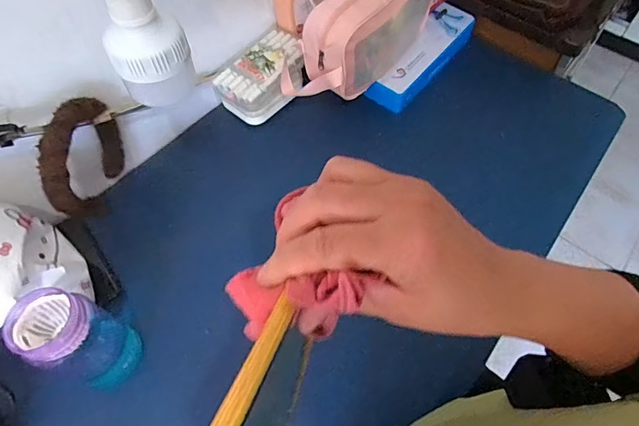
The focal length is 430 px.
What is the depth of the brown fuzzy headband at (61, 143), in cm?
58.1
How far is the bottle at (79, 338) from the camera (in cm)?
47.8
